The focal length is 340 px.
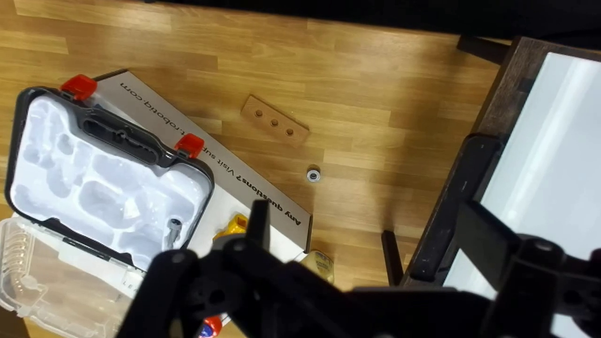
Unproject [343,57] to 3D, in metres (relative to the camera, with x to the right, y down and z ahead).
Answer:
(0.065, -0.176, 0.532)

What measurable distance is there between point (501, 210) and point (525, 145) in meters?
0.08

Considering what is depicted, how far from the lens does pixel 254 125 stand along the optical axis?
59.6 centimetres

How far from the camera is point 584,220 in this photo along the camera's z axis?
38.5 centimetres

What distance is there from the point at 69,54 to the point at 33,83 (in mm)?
96

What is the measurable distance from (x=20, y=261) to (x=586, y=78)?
882mm

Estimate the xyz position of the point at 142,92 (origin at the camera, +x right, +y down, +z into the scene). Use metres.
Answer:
(-0.259, -0.127, 0.560)

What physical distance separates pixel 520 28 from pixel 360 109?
254mm

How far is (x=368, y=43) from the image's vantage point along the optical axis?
1.707 ft

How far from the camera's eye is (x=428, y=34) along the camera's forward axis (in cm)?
50.7

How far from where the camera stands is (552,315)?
0.261ft

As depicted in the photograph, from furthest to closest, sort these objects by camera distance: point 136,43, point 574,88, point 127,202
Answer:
point 136,43, point 127,202, point 574,88

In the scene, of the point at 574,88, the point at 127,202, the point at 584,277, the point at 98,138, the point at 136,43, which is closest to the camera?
the point at 584,277

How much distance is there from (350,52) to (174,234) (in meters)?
0.38

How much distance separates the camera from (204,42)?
547 mm

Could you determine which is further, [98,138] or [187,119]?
[187,119]

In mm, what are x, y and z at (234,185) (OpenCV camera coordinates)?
(-109, 23, 556)

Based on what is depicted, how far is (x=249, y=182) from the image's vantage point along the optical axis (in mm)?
591

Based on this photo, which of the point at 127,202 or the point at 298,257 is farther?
the point at 298,257

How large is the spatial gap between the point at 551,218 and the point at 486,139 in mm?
130

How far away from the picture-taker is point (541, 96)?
0.34 meters

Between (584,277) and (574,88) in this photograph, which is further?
(574,88)

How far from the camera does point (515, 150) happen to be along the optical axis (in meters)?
0.36
